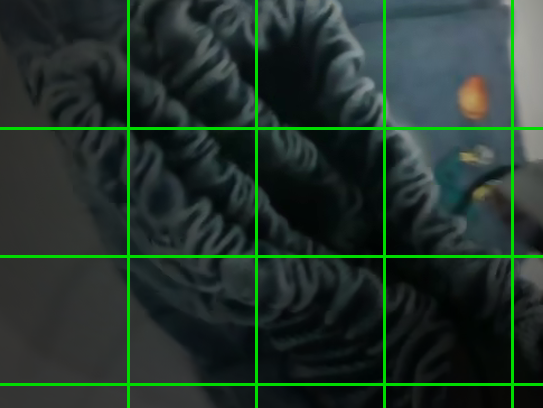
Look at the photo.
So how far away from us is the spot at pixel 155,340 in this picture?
31.5 centimeters
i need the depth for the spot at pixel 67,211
28.8 centimeters
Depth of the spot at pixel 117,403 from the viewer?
30.7 centimeters
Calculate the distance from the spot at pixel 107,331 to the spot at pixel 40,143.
8.7 centimeters
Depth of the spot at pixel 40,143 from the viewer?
28.1 centimeters
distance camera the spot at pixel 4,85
27.2 centimeters
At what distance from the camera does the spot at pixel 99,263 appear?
29.7 centimeters
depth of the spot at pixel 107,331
30.2 centimeters
